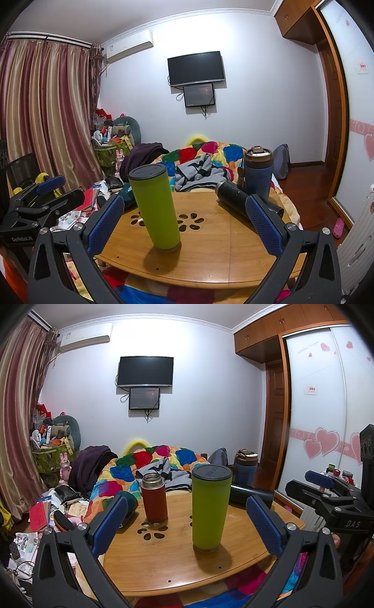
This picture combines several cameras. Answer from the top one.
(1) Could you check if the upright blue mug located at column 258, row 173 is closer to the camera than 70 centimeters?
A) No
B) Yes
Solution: B
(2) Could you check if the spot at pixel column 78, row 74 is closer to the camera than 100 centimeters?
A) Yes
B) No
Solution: B
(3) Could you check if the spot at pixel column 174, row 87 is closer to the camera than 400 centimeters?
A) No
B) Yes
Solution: B
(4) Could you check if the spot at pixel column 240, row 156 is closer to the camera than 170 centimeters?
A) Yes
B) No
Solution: A
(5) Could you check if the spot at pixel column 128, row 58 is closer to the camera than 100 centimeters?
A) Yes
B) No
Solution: B
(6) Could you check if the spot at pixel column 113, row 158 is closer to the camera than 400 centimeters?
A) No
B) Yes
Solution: B
